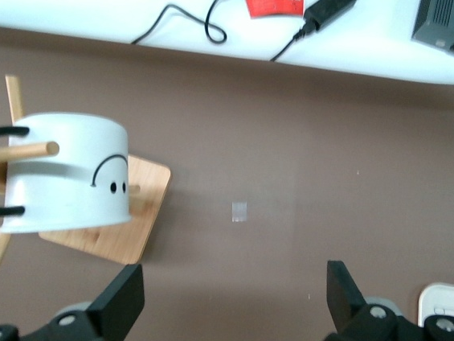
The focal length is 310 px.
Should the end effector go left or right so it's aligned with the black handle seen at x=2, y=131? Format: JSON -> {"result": "left"}
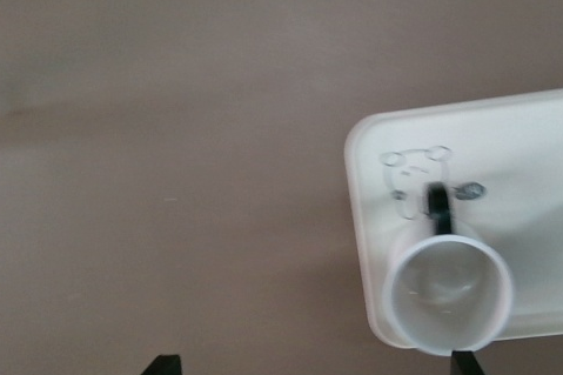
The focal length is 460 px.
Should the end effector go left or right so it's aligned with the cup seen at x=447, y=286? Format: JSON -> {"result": "right"}
